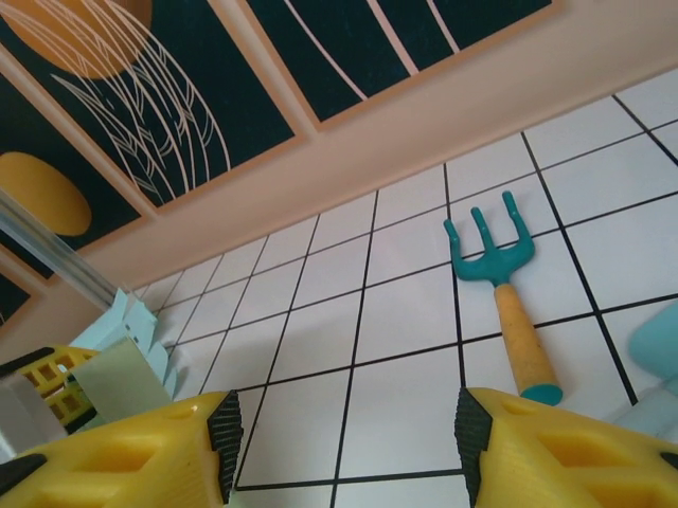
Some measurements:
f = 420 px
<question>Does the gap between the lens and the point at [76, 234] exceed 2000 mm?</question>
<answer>No</answer>
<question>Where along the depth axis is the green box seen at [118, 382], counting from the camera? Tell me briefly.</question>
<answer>Estimated at 262 mm.</answer>
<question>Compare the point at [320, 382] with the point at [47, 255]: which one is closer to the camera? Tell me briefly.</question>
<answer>The point at [320, 382], I think.</answer>
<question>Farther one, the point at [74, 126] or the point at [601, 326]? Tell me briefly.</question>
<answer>The point at [74, 126], by depth.</answer>
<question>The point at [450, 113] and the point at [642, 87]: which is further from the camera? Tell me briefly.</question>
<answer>The point at [450, 113] sits farther back.</answer>
